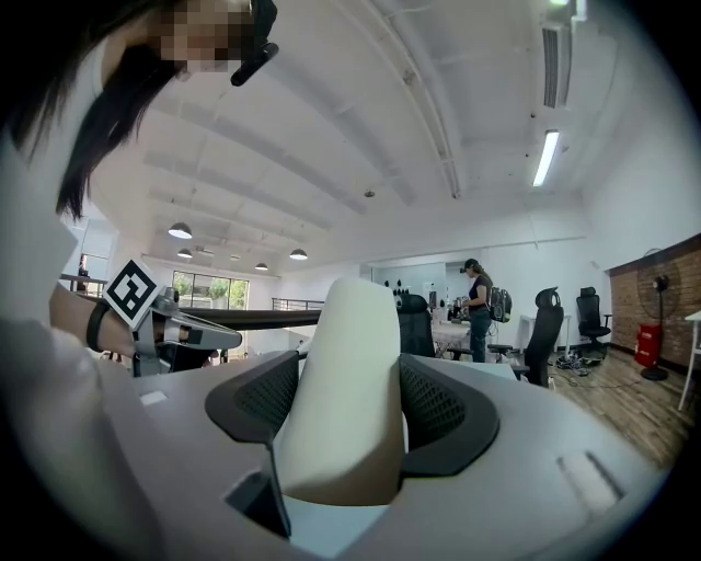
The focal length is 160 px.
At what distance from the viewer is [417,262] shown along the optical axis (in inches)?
192.33

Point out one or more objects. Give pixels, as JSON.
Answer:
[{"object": "glasses case", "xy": [351, 319]}]

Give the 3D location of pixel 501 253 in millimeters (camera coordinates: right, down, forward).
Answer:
(2868, -397, 2518)

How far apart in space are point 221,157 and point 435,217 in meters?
4.625

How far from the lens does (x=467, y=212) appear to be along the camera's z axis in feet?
9.700

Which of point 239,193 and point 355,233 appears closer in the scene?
point 239,193

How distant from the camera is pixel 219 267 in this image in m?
5.175

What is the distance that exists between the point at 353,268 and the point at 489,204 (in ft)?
12.368

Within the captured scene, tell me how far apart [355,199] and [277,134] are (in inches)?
91.42

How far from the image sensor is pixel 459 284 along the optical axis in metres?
4.139

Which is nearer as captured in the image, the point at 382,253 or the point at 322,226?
the point at 382,253

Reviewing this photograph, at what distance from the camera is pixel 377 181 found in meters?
3.193

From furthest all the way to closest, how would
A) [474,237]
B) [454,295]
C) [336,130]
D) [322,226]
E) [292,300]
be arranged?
[292,300], [322,226], [454,295], [474,237], [336,130]

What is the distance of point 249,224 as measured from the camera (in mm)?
4404

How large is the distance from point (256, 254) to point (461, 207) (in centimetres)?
712.1

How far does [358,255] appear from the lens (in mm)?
4556

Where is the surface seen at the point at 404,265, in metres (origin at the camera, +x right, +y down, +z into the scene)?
(1.743, -0.286, 5.300)

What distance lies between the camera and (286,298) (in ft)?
21.771
